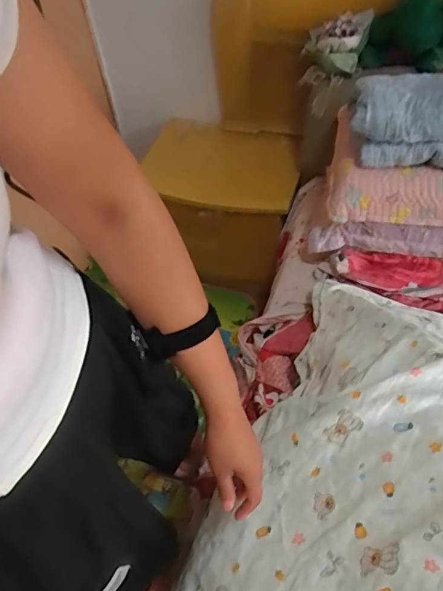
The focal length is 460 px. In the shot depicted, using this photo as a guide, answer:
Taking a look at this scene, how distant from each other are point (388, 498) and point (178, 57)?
1.773m

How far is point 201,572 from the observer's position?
2.092 ft

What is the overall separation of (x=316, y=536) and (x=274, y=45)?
1517 millimetres

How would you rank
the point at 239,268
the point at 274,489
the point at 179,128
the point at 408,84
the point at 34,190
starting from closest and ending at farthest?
the point at 34,190 < the point at 274,489 < the point at 408,84 < the point at 239,268 < the point at 179,128

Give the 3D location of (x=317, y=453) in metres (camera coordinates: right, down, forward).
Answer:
(0.155, 0.255, 0.705)

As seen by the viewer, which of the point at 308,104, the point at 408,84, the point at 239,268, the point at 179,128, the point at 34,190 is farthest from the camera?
the point at 179,128

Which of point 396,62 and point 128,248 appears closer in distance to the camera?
point 128,248

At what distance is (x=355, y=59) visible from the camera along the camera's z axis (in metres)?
1.414

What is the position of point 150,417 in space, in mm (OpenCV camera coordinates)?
(-102, 180, 662)

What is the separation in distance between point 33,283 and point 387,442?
22.01 inches

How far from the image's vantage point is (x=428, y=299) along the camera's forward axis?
1130mm

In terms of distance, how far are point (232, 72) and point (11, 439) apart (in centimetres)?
174.4

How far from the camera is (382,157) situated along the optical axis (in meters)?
1.126

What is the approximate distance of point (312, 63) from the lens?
1518 millimetres

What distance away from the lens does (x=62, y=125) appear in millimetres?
334

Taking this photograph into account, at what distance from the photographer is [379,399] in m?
0.718

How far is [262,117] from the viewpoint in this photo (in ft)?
5.870

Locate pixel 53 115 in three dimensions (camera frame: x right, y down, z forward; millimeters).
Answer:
(-106, -113, 325)

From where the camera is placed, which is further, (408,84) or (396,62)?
(396,62)

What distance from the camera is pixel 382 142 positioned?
3.534 ft

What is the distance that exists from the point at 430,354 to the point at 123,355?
0.526 m

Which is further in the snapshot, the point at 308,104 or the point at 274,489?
the point at 308,104

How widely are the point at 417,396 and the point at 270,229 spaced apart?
100.6cm
